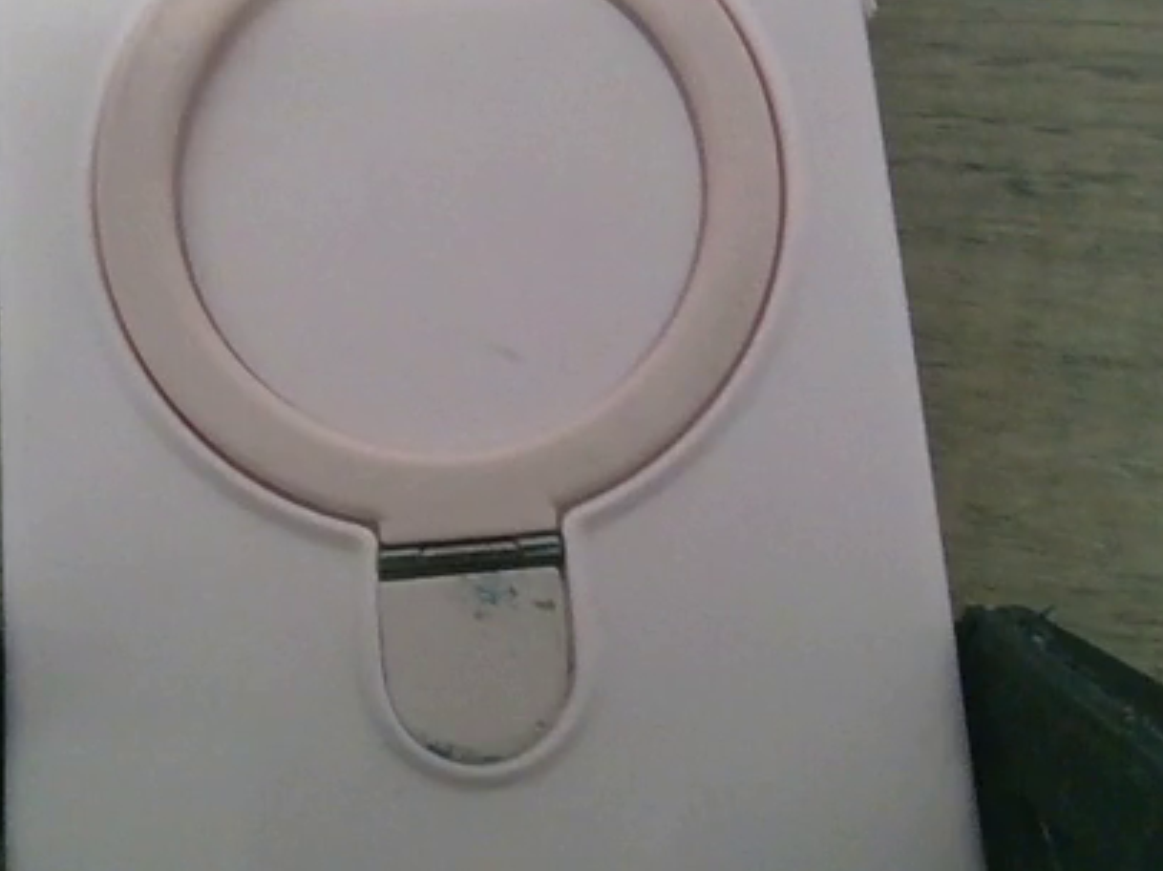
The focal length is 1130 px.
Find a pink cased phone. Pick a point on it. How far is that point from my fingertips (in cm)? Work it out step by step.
Where the fingertips would meet: pixel (474, 679), depth ~ 9.5 cm
Pink cased phone: pixel (476, 577), depth ~ 8.7 cm
Ahead = object depth - fingertip depth = 8.7 - 9.5 = -0.8 cm
Right of the fingertips ~ 0.0 cm
Down from the fingertips ~ -1.1 cm
Straight-line distance = sqrt(ahead**2 + right**2 + down**2) = sqrt((-0.8)**2 + 0.0**2 + (-1.1)**2) = 1.4 cm
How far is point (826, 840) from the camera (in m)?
0.085
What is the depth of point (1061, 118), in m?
0.104
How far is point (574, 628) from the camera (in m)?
0.087
